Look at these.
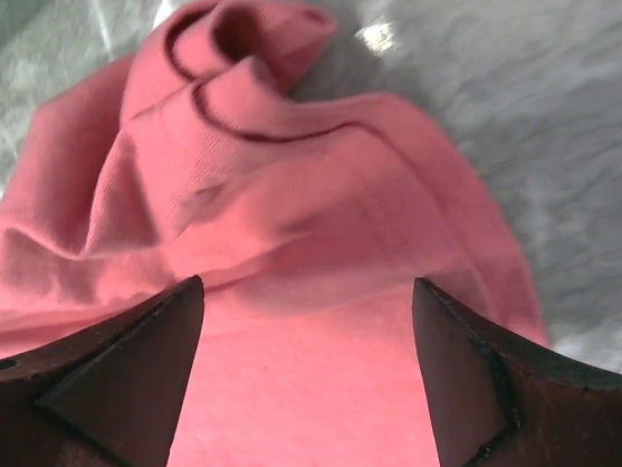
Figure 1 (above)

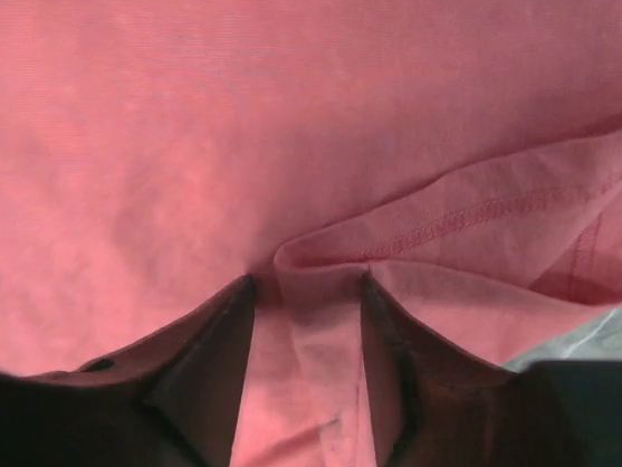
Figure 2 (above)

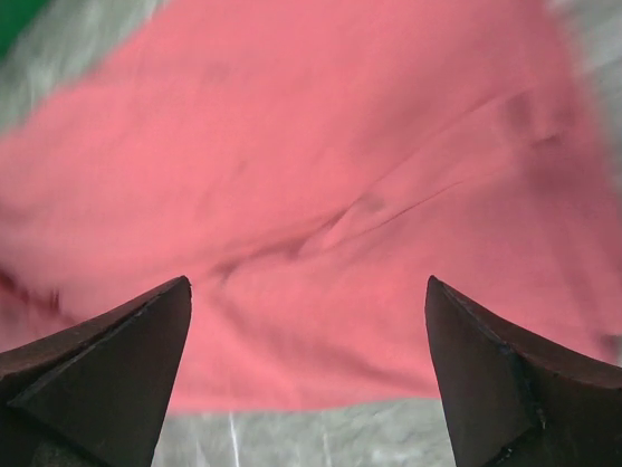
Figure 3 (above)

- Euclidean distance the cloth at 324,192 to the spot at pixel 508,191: 0.091 m
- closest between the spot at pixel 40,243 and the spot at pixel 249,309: the spot at pixel 249,309
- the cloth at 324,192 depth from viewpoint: 0.234 m
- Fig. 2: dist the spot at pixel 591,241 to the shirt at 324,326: 0.099 m
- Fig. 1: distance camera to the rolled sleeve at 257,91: 0.108 m
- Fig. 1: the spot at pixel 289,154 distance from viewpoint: 0.129 m
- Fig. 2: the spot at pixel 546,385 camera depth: 0.032 m
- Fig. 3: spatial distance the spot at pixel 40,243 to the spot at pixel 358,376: 0.291 m
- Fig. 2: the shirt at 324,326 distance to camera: 0.159 m
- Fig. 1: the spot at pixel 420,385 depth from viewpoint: 0.169 m
